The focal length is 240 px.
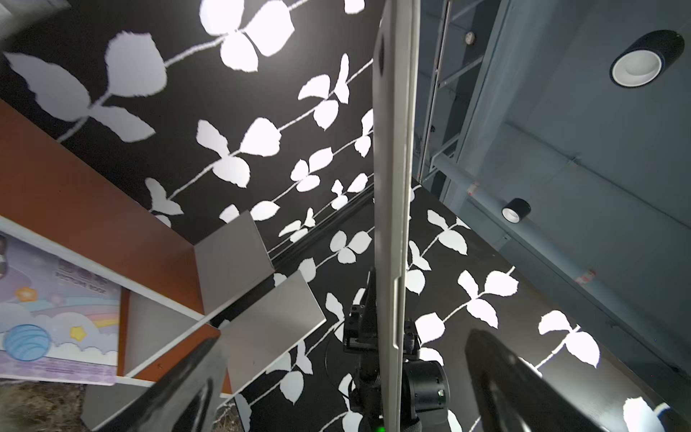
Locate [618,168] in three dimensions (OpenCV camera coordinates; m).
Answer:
(2.284, -0.312, 1.977)

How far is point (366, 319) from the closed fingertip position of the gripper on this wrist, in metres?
0.23

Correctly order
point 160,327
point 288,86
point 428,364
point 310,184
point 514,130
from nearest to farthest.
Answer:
point 428,364
point 160,327
point 288,86
point 310,184
point 514,130

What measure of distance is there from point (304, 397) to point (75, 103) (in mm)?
836

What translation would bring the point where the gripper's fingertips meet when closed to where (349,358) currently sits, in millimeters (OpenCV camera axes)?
(31, 389, 668)

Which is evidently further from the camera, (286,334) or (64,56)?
(286,334)

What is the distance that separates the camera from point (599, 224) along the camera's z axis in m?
2.30

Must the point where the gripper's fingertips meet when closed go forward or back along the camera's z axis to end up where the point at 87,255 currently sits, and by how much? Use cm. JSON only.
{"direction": "forward", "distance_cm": 13.7}

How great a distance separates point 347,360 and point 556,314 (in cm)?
63.0

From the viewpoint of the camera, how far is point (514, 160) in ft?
8.78

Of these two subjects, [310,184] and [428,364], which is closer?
[428,364]

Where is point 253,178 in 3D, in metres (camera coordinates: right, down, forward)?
(-0.230, -0.079, 0.652)

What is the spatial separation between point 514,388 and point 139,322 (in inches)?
19.09

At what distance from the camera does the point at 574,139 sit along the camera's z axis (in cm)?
211.8

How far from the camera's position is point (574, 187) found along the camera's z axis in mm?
2315

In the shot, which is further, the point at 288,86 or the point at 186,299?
the point at 288,86

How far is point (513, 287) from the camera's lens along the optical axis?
2.474ft

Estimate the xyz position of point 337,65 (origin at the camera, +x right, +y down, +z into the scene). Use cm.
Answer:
(-0.4, -32.4, 58.1)

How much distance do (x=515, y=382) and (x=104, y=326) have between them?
0.48 meters

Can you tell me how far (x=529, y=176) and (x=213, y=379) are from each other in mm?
3327

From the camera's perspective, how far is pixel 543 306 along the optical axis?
71.7 centimetres

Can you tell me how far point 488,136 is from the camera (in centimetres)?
261.3

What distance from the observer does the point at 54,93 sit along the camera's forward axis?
351 millimetres

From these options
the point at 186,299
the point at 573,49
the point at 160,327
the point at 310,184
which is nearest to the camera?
the point at 186,299

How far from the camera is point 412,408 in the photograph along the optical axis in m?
0.08

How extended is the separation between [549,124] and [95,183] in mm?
3020

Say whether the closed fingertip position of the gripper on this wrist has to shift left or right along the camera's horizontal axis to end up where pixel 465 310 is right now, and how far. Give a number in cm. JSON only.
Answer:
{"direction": "right", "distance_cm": 39.3}
